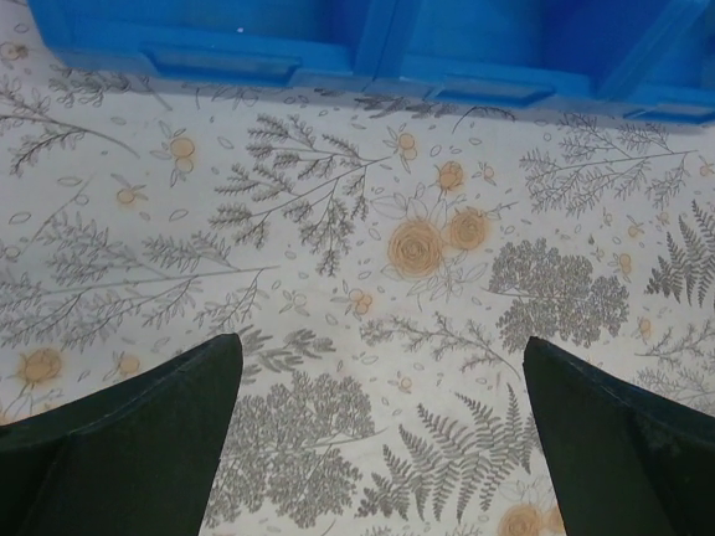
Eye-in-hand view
With respect to the gripper tips, the lateral displacement of the blue bin at <304, 31> is 0.050 m left.
Projected onto the approach axis, the distance from the fingertips to the blue bin at <304, 31> comes to 0.225 m.
